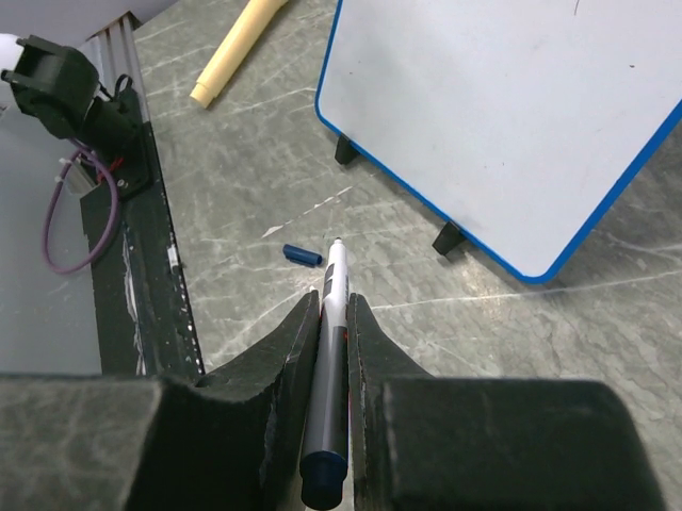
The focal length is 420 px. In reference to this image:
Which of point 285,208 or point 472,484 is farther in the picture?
point 285,208

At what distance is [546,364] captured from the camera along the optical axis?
31.8 cm

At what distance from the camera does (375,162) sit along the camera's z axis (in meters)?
0.410

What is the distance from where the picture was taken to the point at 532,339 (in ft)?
1.076

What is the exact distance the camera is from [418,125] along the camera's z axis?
0.364 metres

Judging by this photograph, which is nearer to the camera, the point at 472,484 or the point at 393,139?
the point at 472,484

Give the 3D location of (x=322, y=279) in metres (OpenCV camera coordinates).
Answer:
(-0.026, 0.025, 0.408)

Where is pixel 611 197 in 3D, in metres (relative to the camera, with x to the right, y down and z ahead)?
(0.169, -0.036, 0.268)

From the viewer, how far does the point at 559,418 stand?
3.2 centimetres

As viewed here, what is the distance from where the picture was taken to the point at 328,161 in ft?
1.506

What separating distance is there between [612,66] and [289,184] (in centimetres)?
31.4

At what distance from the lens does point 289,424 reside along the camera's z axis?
81mm

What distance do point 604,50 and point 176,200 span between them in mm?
457

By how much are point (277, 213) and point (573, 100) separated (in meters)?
0.296

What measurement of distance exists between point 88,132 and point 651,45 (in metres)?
0.569

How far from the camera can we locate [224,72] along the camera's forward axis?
547 mm

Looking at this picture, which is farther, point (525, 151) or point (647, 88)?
point (525, 151)

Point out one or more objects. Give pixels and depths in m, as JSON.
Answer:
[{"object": "white marker", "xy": [334, 341], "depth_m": 0.123}]
